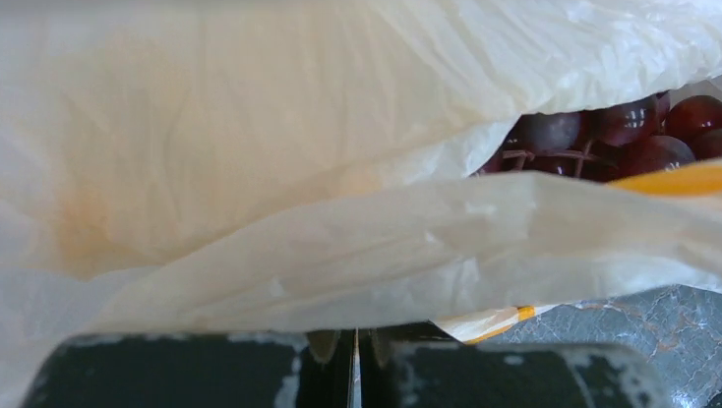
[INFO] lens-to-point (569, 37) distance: 131 mm
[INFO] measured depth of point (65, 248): 138 mm
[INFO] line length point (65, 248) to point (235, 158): 65 mm
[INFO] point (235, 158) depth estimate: 132 mm
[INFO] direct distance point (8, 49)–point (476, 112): 149 mm
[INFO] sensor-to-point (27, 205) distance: 136 mm
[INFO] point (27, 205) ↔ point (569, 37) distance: 179 mm
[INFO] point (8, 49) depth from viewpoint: 136 mm
